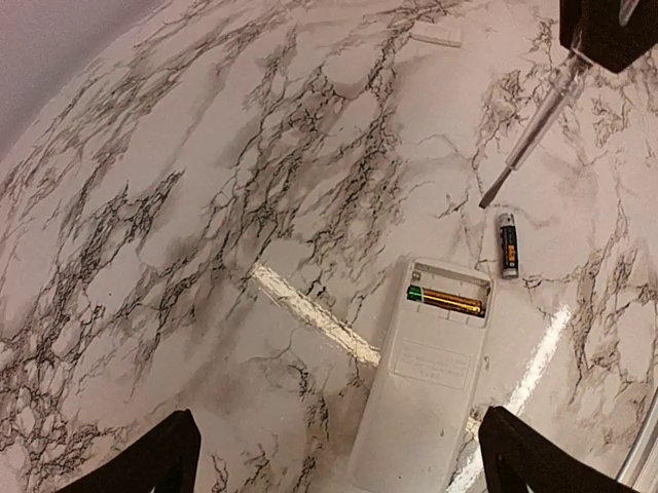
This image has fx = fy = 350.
> Work out the vector from the gripper's fingertips to the white remote control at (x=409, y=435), giving x, y, z in centimeters along the camera axes x right, y down, z forward.
[3.6, 3.8, 6.2]
> camera frame (x right, y down, z forward): where is the golden-orange battery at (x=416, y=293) relative to the fingertip point, in centimeters?
[4.3, -3.2, 9.1]
